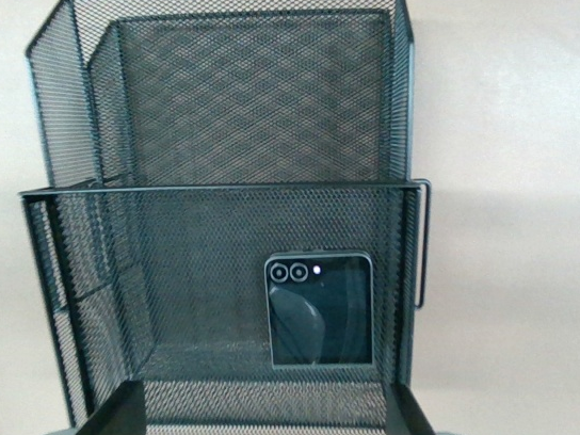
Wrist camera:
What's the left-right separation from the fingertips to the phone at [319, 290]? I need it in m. right 0.027
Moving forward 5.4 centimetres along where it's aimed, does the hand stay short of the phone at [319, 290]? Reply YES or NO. YES
